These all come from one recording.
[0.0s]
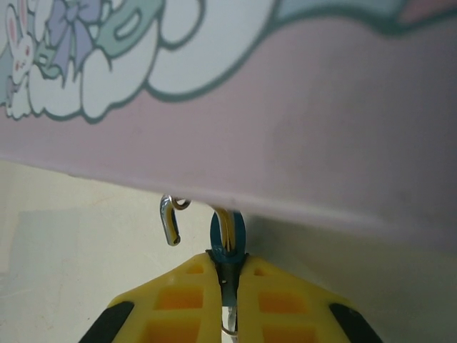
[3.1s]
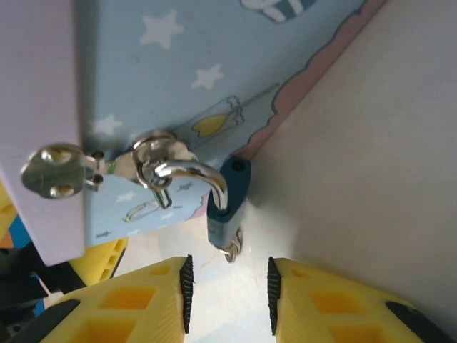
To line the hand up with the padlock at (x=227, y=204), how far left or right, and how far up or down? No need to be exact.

Left by 0 inches / up by 1 inch.

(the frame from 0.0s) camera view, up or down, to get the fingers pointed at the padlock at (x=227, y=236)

Up.

